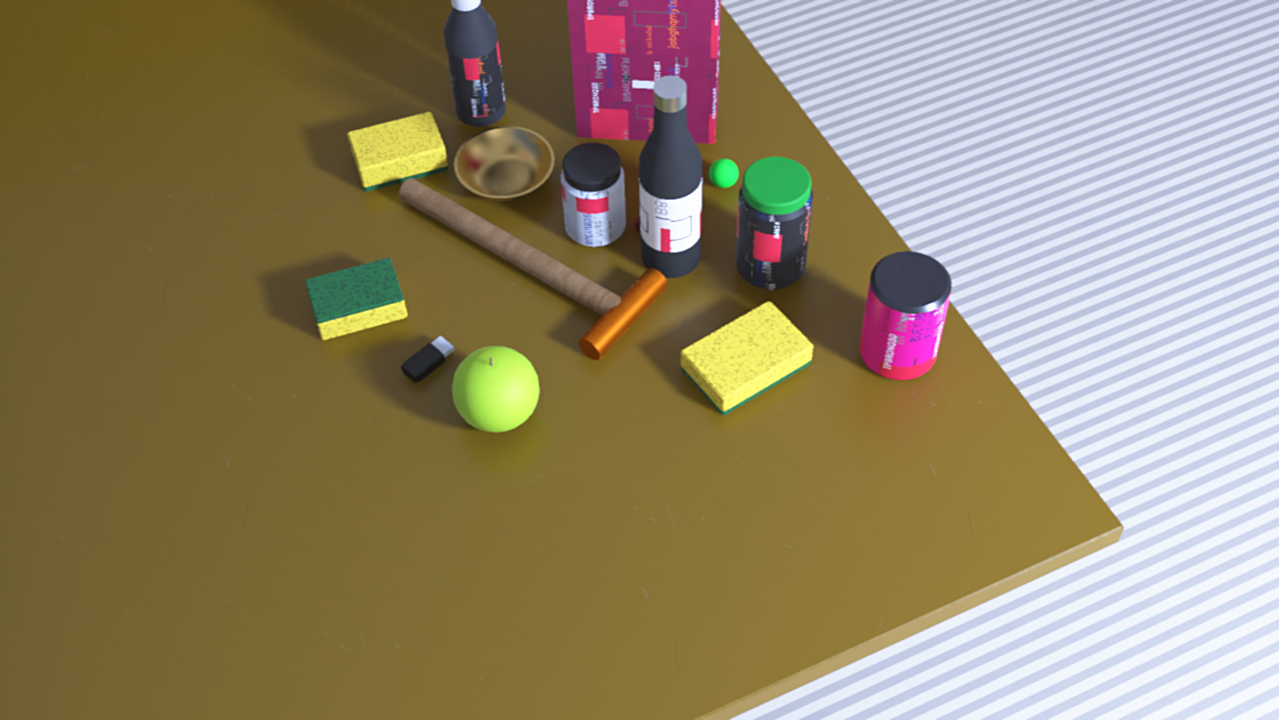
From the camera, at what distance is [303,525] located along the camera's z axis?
1.372 meters

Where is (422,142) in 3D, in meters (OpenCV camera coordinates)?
(-0.230, -0.230, 1.612)

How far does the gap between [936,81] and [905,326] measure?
5.079 ft

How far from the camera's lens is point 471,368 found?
54.59 inches

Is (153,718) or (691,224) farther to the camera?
(691,224)

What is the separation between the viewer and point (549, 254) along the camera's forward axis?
1561mm

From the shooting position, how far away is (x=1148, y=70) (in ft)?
9.283

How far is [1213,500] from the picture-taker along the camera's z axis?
2270 millimetres

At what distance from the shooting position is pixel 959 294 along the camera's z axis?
99.07 inches

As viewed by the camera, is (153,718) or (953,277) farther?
(953,277)

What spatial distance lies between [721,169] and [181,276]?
0.565 metres

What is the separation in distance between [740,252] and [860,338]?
0.481 feet

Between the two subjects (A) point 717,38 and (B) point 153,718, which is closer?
(B) point 153,718

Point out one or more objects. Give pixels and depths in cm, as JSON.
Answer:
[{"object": "sponge", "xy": [398, 151], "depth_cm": 160.5}]

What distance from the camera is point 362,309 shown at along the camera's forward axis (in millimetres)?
1481

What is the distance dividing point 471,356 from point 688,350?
20.7cm

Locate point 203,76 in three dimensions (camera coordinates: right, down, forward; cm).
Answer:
(-49.5, -32.2, 173.2)

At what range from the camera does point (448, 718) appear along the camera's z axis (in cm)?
125.8
